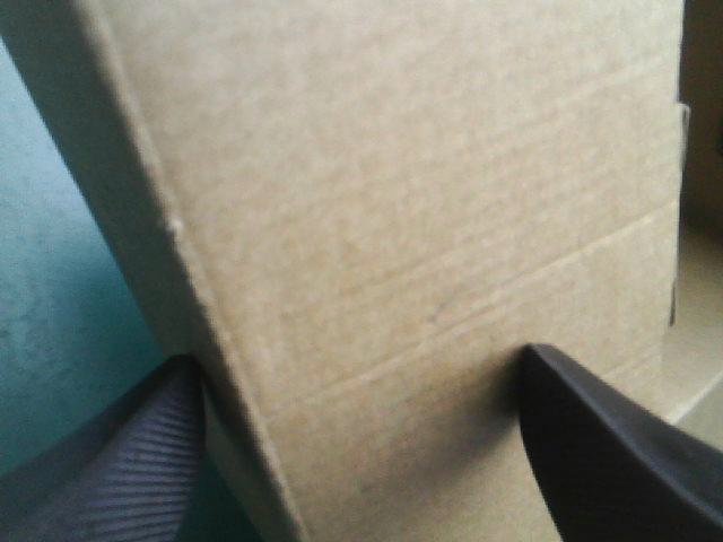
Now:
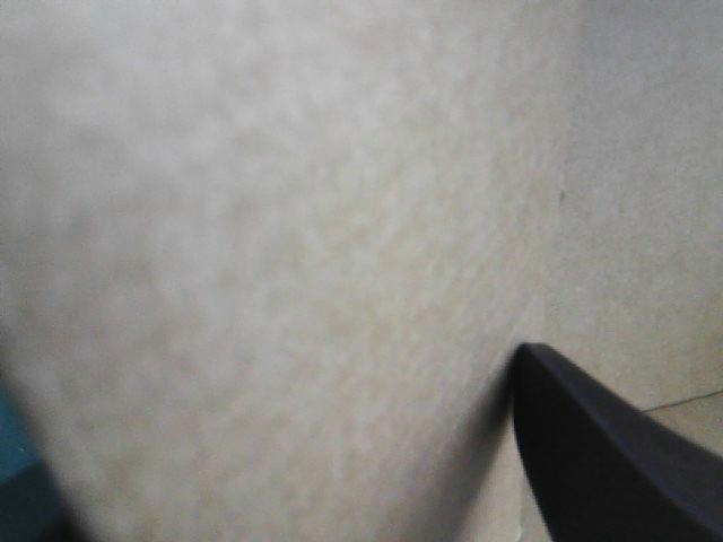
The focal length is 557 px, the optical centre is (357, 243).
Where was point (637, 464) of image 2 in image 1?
on the gripper
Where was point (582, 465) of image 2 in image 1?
on the gripper
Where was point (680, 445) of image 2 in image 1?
on the gripper
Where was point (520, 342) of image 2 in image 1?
on the gripper
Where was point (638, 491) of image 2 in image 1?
on the gripper
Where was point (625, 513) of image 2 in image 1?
on the gripper
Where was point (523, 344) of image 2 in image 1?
on the gripper
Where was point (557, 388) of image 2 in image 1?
on the gripper
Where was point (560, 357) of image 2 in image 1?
on the gripper
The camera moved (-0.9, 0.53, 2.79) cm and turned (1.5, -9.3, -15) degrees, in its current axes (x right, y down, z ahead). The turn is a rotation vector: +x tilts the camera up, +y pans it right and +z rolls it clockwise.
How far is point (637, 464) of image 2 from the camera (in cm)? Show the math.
In image 1: it moves with the camera, so can't triangulate
Estimated depth ~ 7.3 cm
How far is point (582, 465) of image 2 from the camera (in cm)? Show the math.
In image 1: it moves with the camera, so can't triangulate
Estimated depth ~ 8.9 cm
